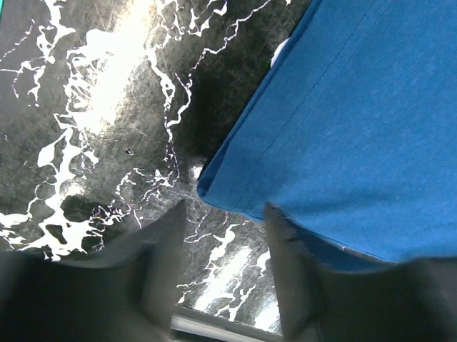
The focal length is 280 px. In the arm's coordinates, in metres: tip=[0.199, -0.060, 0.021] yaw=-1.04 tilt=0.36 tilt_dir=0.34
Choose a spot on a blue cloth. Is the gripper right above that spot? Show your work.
Blue cloth: at (343, 139)
Where the gripper would land: (224, 197)
Gap right in the image: about 0.063 m
Gap up in the image: about 0.034 m
Image right, in the arm's axes = (cos(yaw), sin(yaw)) = (cos(-1.04), sin(-1.04)) = (0.506, -0.862)
Image up, in the arm's axes = (-sin(yaw), cos(yaw)) = (0.862, 0.506)
Move = gap right * image right + gap up * image up = 0.063 * (0.506, -0.862) + 0.034 * (0.862, 0.506) = (0.061, -0.037) m
Goal = tip + move = (0.199, -0.060) + (0.061, -0.037) = (0.260, -0.097) m
Length of the move = sqrt(0.061^2 + (-0.037)^2) = 0.071 m
Lined up (within 0.02 m)? 0.071 >= 0.02, so no
